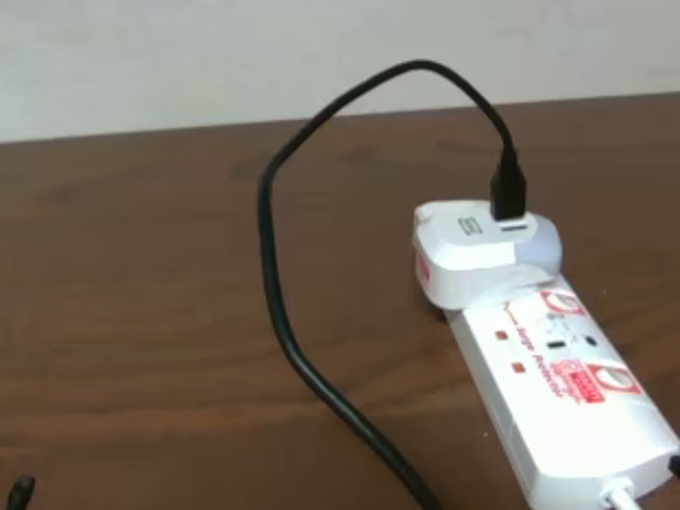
From the camera, how far is the surface at (641, 373) (inches)? -> 13.8 inches
Compare the surface at (304, 240) with the surface at (615, 92): which one is closer to the camera? -> The surface at (304, 240)
distance from camera to the surface at (234, 83) (inches)? -> 23.3 inches
Okay, the surface at (33, 14) versus the surface at (332, 393): which one's closer to the camera? -> The surface at (332, 393)
Checking: how far is the surface at (321, 249) from my camera right now (inches)? -> 17.4 inches
